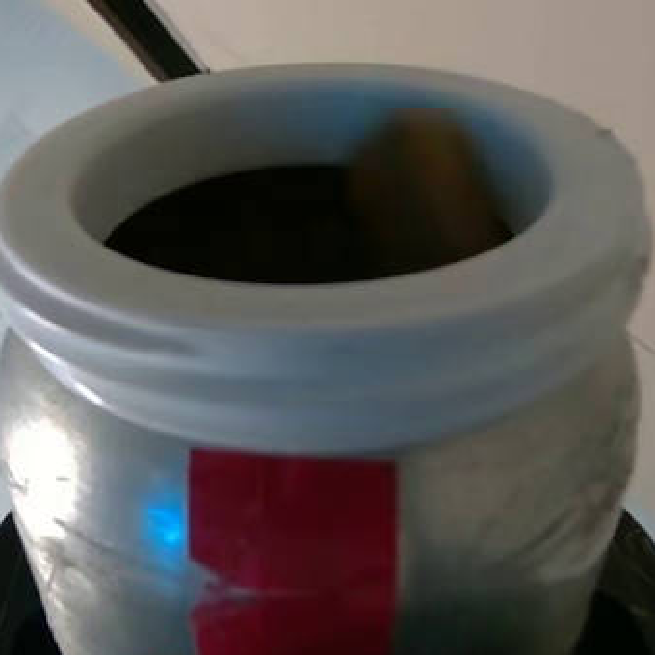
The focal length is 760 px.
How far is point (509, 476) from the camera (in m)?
0.062
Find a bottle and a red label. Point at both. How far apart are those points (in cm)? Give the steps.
Bottle: pixel (299, 486), depth ≈ 6.0 cm
Red label: pixel (293, 530), depth ≈ 6.0 cm
Gap across the image ≈ 0.3 cm
Depth gap = 6.0 − 6.0 = 0.0 cm
Straight-line distance = √(gap across the image² + depth gap²) = √(0.3² + 0.0²) = 0.3 cm
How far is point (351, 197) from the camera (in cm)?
8.9
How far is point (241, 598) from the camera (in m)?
0.061
